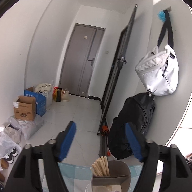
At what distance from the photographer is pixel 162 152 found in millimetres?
58

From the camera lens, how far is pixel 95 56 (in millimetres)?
2248

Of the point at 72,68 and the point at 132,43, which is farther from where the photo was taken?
the point at 72,68

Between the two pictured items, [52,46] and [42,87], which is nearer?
[42,87]

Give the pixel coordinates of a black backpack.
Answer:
(134, 122)

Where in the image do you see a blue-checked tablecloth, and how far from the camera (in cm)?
(74, 173), 26.0 cm

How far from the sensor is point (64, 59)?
2.230 metres

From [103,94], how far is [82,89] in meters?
0.602

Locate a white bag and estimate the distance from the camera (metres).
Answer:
(159, 71), 0.310 metres

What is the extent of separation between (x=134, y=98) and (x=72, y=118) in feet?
3.668

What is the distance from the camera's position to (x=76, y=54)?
221.6cm

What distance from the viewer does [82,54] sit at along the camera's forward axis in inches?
87.54

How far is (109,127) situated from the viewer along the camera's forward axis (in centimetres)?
124.0

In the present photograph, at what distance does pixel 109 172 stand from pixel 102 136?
3.192ft

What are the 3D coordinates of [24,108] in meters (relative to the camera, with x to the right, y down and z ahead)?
(-0.772, 0.119, 0.762)

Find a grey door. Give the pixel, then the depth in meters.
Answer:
(82, 59), 2.258 meters

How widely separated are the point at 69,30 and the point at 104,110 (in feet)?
7.453

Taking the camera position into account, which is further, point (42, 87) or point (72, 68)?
point (72, 68)

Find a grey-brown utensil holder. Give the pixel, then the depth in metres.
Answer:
(115, 177), 0.170 metres

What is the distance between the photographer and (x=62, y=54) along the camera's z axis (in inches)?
83.60

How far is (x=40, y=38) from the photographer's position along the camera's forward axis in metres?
0.969

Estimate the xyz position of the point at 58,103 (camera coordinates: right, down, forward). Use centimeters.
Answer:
(-75.0, 14.9, 173.1)
